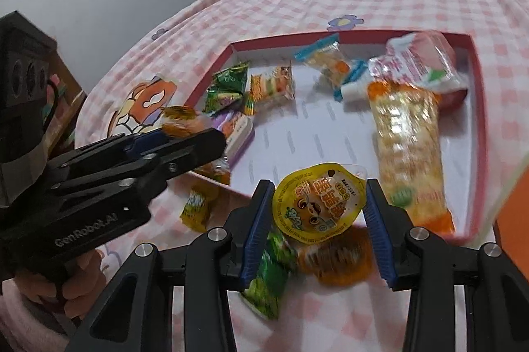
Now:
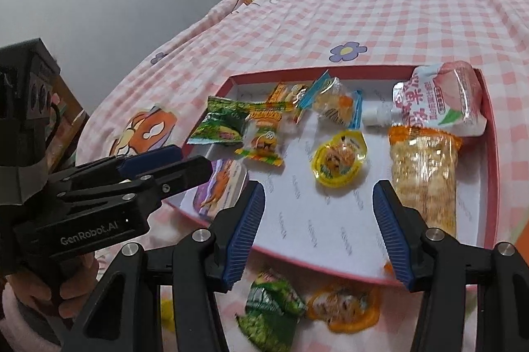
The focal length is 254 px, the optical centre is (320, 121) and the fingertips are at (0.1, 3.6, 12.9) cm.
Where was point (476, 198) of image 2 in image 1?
[467, 152]
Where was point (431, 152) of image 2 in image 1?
[413, 107]
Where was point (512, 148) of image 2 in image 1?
[502, 110]
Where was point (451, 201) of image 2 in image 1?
[436, 152]
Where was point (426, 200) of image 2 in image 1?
[411, 151]
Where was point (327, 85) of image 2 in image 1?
[324, 46]
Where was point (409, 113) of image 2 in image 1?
[391, 78]
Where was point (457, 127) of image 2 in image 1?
[440, 85]
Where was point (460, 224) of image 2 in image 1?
[448, 177]
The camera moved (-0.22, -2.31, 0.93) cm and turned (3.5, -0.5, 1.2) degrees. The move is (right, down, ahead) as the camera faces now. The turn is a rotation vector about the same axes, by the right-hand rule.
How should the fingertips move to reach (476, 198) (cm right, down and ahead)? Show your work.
In image 1: (467, 152)
Lens distortion: too large to triangulate
Depth by eye ≈ 15.0 cm
Right of the camera ≈ 11.2 cm
Down from the camera ≈ 5.5 cm
Offset = (right, down, depth) - fingertips = (11.2, 5.5, 15.0) - (0.1, 3.6, 12.9) = (11.1, 1.9, 2.1) cm
Would closing now pinch that exact spot? no
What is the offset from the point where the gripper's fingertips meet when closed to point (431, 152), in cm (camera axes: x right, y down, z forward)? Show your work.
In image 1: (413, 107)
Lens distortion: too large to triangulate
Depth by eye ≈ 15.0 cm
Right of the camera ≈ 7.1 cm
Down from the camera ≈ 2.0 cm
Offset = (right, down, depth) - fingertips = (7.1, 2.0, 15.0) - (0.1, 3.6, 12.9) = (7.0, -1.6, 2.1) cm
Would closing now pinch that exact spot? no
